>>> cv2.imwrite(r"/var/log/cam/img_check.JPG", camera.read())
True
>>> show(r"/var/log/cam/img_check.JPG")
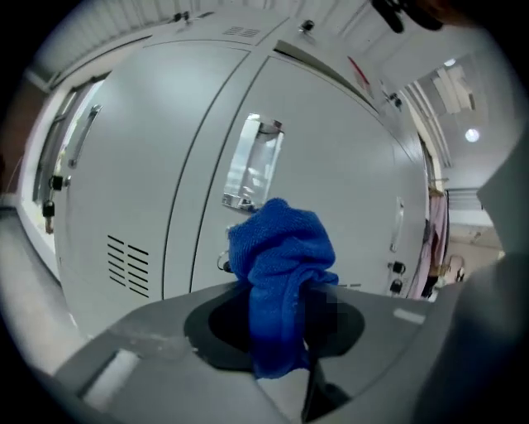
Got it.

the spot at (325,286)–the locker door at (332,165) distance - 13.5 cm
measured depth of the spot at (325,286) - 7.6 cm
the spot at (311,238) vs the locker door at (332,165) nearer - the spot at (311,238)
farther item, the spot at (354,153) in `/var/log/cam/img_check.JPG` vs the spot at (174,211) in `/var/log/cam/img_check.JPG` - the spot at (354,153) in `/var/log/cam/img_check.JPG`
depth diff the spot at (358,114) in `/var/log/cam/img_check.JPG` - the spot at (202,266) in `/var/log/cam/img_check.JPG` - 4.3 cm
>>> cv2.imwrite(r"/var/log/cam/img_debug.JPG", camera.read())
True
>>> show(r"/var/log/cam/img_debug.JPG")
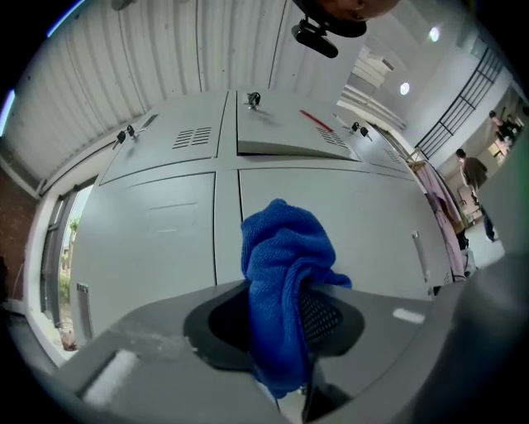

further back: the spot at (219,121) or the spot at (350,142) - the spot at (350,142)
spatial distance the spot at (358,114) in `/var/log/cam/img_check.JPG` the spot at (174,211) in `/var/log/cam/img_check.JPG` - 30.4 cm
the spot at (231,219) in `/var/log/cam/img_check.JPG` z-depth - 11.5 cm
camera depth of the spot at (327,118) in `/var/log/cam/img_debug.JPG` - 30.5 cm
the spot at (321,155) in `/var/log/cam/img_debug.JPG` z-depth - 19.7 cm
